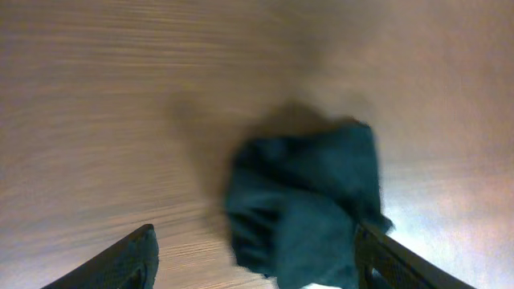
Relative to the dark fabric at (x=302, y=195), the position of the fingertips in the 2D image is lower.
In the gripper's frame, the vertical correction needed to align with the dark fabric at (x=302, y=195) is 7.8 cm down.
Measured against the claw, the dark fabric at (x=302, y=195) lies right.
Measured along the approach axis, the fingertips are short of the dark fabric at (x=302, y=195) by 12.8 cm.
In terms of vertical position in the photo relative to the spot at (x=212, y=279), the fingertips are further up.
